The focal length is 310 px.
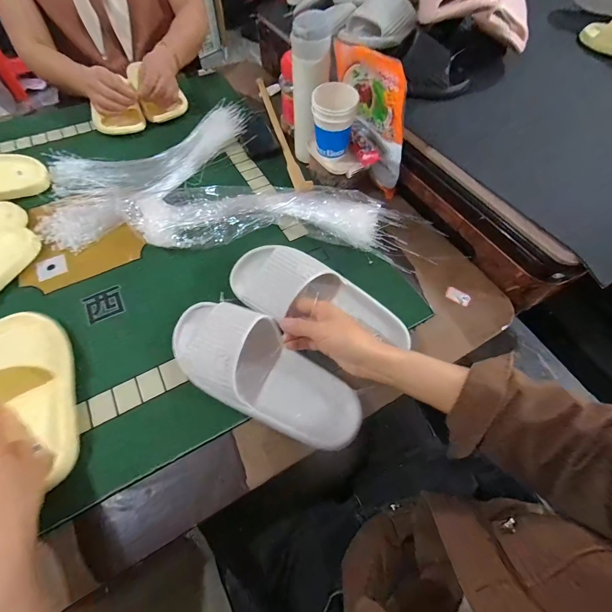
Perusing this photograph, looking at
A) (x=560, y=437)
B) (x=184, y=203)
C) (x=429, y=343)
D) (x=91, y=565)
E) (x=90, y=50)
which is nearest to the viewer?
(x=560, y=437)

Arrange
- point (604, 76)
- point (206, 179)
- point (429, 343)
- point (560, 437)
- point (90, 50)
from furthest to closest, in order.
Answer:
point (90, 50) > point (604, 76) > point (206, 179) > point (429, 343) > point (560, 437)

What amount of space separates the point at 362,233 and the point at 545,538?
412mm

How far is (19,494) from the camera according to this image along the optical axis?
30.6cm

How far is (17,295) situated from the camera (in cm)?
48.3

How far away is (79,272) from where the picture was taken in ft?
1.673

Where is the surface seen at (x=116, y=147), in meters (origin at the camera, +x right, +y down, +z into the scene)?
(-0.462, -0.388, 0.755)

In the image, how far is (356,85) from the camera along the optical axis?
50.3cm

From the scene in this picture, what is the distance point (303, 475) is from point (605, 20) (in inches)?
46.27

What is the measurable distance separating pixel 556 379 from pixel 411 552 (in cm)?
118.0

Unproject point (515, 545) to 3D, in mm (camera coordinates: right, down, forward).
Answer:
(174, 199, 256)

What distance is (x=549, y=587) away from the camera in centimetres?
21.8

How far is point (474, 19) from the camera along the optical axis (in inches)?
24.41

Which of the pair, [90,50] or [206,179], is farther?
[90,50]

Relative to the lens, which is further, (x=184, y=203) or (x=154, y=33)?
(x=154, y=33)

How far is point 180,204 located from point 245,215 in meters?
0.110

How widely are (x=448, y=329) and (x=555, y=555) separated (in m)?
0.287

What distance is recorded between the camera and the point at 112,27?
0.776 m

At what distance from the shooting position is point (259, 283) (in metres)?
0.433

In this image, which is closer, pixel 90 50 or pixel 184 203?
pixel 184 203

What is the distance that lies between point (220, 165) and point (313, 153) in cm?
21.2

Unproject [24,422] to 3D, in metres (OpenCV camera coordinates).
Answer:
(-0.335, 0.138, 0.367)

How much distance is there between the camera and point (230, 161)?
2.159 ft
